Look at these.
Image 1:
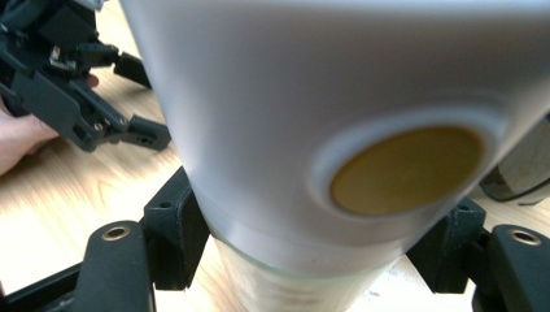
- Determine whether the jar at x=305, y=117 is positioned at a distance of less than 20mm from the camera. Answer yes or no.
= No.
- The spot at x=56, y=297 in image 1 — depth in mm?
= 60
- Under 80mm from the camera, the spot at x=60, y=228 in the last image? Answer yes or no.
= No.
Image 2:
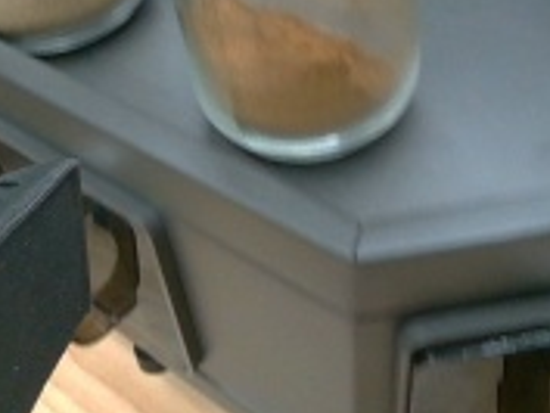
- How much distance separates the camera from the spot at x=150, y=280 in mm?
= 182
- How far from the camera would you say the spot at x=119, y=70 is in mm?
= 215
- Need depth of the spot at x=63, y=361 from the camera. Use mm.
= 237
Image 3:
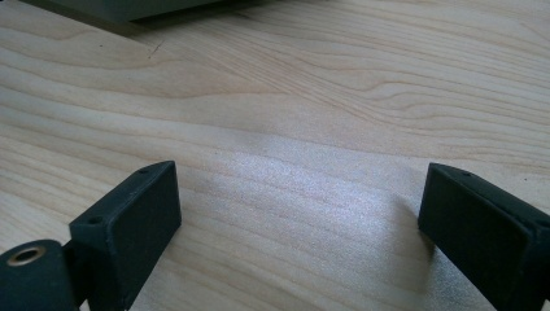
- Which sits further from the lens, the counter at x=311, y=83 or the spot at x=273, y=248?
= counter at x=311, y=83
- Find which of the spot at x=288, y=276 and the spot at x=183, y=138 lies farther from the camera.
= spot at x=183, y=138
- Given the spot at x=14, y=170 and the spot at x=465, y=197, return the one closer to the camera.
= spot at x=465, y=197
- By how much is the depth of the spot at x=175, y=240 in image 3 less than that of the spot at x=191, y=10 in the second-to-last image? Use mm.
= 70
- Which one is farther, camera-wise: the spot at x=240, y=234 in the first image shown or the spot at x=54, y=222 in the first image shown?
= spot at x=54, y=222 in the first image shown
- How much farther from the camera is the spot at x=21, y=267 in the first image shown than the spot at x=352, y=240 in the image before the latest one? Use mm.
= 37
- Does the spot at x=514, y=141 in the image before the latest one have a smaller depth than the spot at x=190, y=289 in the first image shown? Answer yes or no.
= No.
